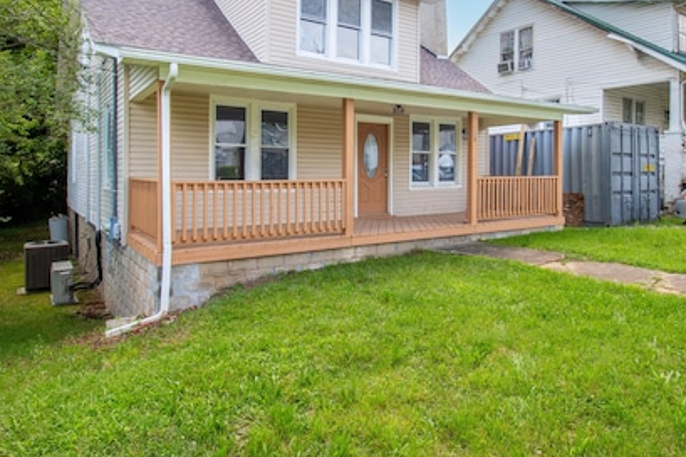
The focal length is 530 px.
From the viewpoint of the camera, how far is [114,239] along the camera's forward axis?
347 inches

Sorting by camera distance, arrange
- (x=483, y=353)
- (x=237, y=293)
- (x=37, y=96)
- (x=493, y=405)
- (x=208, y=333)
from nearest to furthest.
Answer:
(x=493, y=405), (x=483, y=353), (x=208, y=333), (x=237, y=293), (x=37, y=96)

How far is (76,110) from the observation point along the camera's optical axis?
8657mm

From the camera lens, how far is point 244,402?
11.9 ft

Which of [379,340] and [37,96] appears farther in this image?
[37,96]

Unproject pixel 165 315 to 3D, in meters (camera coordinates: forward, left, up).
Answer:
(6.38, 2.07, -0.99)

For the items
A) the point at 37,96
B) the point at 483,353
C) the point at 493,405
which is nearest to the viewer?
the point at 493,405

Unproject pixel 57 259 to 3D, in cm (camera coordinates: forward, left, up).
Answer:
(1129, 587, -60)

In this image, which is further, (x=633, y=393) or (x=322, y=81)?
(x=322, y=81)

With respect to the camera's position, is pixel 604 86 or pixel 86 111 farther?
pixel 604 86

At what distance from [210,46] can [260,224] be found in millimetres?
3671

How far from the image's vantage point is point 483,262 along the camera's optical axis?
731 centimetres

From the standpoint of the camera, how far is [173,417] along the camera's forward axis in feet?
11.7

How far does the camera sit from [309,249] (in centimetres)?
734

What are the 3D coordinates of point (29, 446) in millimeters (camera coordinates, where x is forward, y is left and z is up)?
(3478, 1927, -1328)

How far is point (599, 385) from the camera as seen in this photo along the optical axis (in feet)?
11.7

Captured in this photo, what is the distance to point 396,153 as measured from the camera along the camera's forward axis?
10.8 m

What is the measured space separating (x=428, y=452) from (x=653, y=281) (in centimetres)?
447

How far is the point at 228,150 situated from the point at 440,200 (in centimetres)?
499

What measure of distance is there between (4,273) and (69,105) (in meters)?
6.72

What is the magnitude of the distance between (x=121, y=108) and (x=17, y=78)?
137cm

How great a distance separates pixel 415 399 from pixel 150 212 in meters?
4.83

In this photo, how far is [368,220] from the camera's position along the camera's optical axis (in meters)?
9.80
